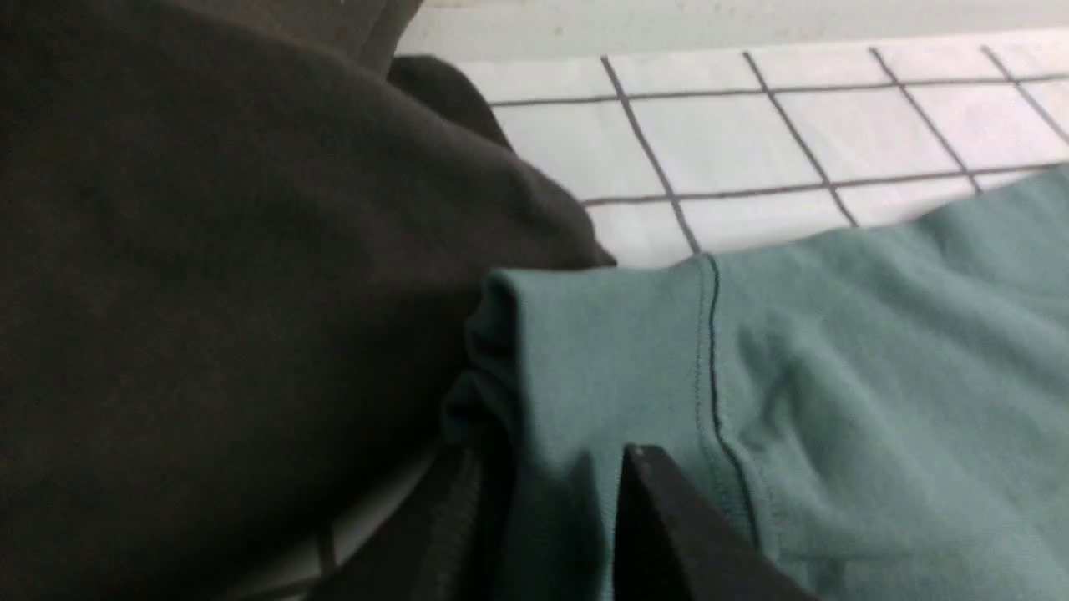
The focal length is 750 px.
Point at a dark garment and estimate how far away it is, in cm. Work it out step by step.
Pixel: (261, 222)
Opposite edges: (305, 45), (305, 532)
Size in the image = 532 − 45 = 487 px
Real size ≈ 8.2 cm
Distance = focal length × real size ÷ size in the image = 750 × 8.2 ÷ 487 = 12.6 cm
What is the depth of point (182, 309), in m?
0.117
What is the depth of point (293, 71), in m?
0.123
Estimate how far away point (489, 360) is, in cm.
12.6
